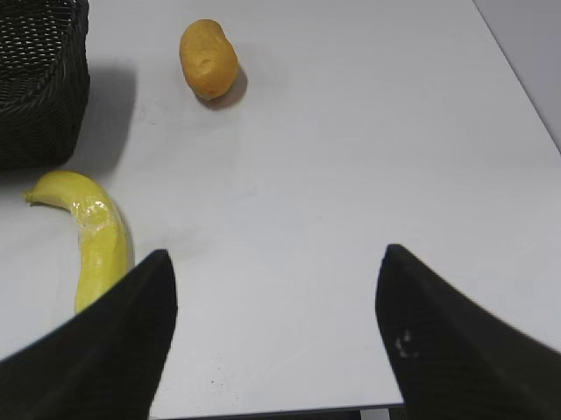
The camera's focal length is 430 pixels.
Along the viewing direction, how far away is the spot at [181, 371]? (Unit: millimeters) Just the number.
Answer:
311
Where in the image can you see an orange-yellow fruit?
Answer:
[209, 58]
Compare the banana with the spot at [232, 117]: which one is closer to the camera?
Answer:
banana
